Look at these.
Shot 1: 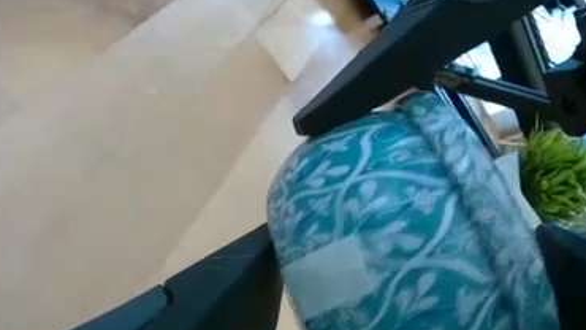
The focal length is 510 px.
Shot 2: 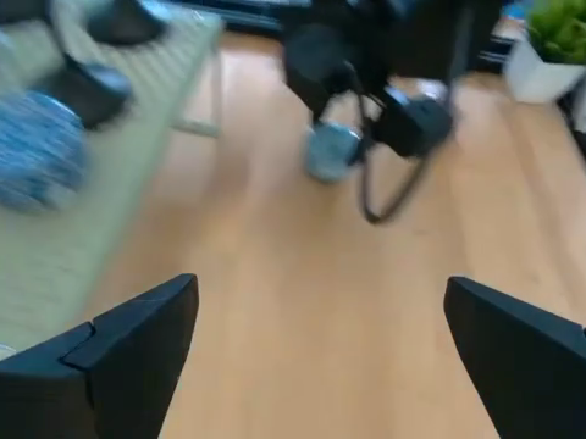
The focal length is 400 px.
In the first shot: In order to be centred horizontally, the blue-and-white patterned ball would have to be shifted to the left.
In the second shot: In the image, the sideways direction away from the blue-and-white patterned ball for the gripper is right.
